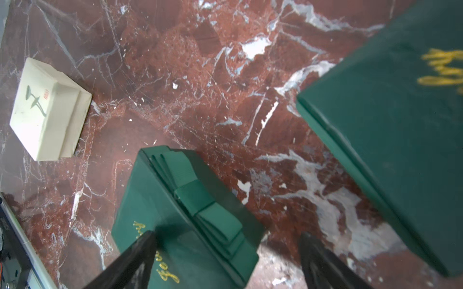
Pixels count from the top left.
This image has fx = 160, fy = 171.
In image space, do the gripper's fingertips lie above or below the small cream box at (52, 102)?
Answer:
below
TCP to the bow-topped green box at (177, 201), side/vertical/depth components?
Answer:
left: 1 inch, then up: 1 inch, then forward: 0 inches
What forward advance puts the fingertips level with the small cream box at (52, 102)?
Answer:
4 inches
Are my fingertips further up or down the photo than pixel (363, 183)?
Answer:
down
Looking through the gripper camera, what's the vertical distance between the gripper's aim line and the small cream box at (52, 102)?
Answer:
up: 2 inches
